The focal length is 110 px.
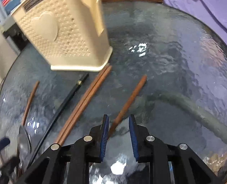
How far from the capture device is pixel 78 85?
6.77 inches

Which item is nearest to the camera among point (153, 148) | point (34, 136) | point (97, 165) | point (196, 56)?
point (153, 148)

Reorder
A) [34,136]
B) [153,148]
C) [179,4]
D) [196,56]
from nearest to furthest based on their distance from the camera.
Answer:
1. [153,148]
2. [34,136]
3. [196,56]
4. [179,4]

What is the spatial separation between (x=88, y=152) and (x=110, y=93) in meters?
0.101

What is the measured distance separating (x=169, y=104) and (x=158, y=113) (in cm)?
2.1

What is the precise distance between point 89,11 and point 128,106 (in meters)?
0.129

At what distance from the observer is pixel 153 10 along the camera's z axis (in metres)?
0.300

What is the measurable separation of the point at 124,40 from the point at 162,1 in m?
0.552

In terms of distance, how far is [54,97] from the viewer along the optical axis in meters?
0.176

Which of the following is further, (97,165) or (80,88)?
(80,88)

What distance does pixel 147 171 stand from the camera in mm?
98

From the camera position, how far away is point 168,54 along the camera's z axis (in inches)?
6.97

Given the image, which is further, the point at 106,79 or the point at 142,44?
the point at 142,44

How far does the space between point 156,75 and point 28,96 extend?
0.262 metres

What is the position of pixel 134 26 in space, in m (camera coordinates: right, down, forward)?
(0.053, -0.173, 0.248)

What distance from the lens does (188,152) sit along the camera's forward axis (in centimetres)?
5.5

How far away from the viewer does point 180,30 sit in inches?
8.45

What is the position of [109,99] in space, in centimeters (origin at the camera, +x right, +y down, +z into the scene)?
(-0.6, 1.0, 15.5)

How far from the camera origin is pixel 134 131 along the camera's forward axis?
0.090 metres

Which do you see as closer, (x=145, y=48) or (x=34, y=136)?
(x=34, y=136)

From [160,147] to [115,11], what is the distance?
0.433m

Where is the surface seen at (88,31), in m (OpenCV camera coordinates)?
(-0.031, -0.074, 0.119)

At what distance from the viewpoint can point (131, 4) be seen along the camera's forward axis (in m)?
0.361
